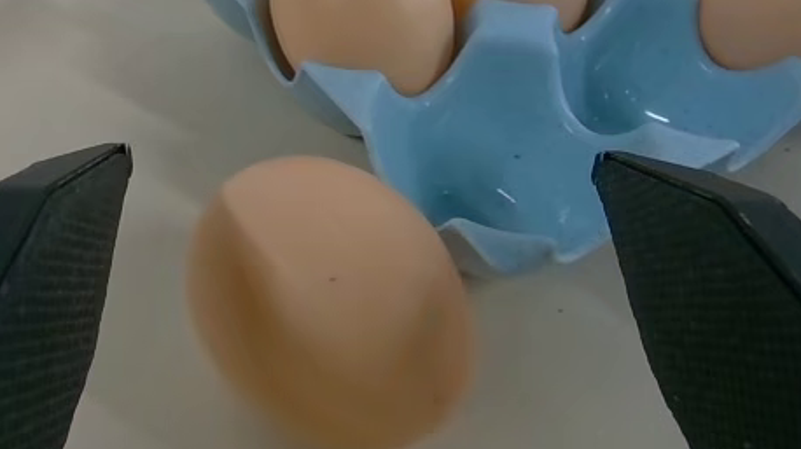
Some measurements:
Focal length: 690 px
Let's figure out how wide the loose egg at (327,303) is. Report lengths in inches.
Roughly 1.9 in.

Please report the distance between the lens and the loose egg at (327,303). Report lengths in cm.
Roughly 9.6 cm.

